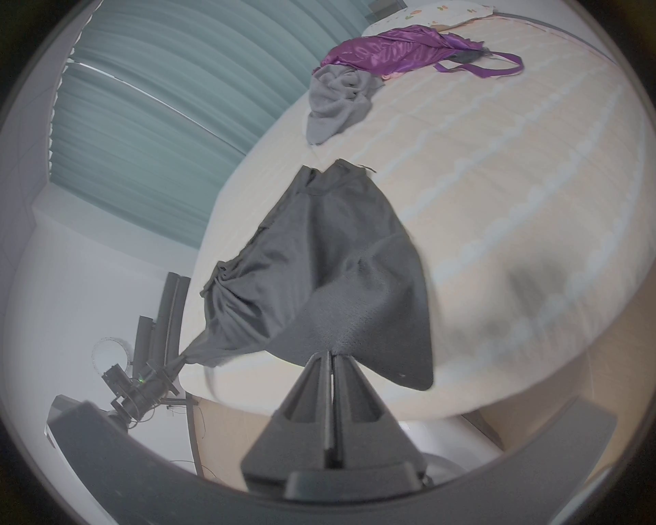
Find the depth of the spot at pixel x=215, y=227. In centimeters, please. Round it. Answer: 83 centimeters, roughly.
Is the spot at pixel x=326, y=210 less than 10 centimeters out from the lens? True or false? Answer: False.
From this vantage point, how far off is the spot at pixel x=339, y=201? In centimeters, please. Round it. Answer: The spot at pixel x=339, y=201 sits about 22 centimeters away.
